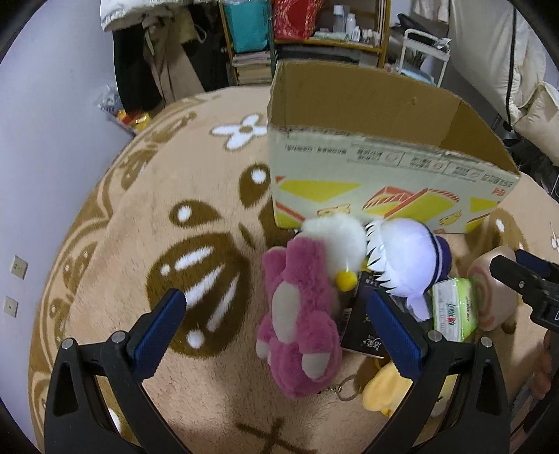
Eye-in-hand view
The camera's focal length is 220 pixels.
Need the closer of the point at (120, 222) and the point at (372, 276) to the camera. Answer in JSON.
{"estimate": "point at (372, 276)"}

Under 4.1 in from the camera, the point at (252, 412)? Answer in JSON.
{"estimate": false}

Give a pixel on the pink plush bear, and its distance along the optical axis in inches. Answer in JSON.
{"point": [297, 314], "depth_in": 5.0}

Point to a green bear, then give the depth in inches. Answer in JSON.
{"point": null, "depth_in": null}

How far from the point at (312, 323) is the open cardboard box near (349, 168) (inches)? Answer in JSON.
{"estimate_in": 3.9}

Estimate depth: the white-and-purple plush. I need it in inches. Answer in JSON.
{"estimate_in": 5.3}

